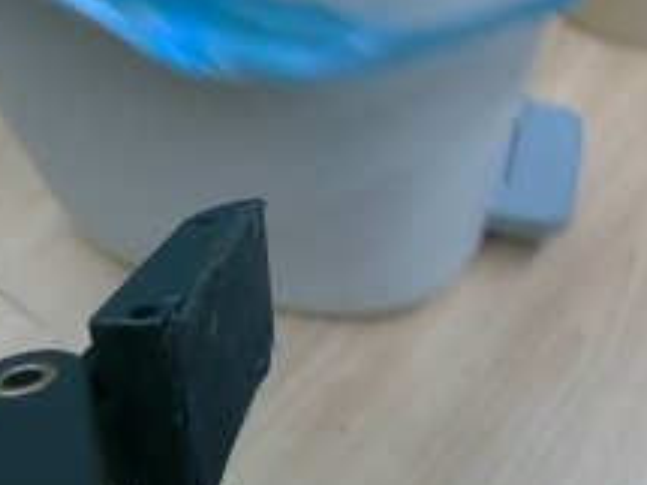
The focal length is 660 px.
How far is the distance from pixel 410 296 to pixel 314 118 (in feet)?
0.32

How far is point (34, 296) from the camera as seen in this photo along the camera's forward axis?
26.8cm

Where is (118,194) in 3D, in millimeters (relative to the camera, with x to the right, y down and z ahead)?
(-65, -15, 227)

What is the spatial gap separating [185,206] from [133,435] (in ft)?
0.47

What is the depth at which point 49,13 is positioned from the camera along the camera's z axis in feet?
0.53

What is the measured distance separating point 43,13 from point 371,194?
0.306ft

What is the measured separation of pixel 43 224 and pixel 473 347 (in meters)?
0.18

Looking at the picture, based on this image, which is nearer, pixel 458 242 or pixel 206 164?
pixel 206 164

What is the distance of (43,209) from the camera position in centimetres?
29.5

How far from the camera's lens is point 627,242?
0.27m

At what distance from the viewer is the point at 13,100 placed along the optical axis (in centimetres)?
20.8

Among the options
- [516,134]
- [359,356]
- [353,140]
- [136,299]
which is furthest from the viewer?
[516,134]

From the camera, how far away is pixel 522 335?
242 millimetres

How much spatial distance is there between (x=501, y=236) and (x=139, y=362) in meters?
0.22

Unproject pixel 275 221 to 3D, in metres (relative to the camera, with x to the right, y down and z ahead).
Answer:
(-0.014, -0.006, 0.209)

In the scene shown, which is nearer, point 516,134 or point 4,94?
point 4,94

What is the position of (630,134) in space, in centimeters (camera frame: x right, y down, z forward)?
(15.2, -5.4, 30.7)

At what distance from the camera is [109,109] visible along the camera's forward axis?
0.19 metres

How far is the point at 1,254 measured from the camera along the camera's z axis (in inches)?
11.08

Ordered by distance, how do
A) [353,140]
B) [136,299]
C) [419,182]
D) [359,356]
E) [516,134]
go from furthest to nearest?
[516,134], [359,356], [419,182], [353,140], [136,299]

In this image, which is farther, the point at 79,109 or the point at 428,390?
the point at 428,390

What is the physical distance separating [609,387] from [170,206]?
16.5 cm

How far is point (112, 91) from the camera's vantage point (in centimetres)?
17.9
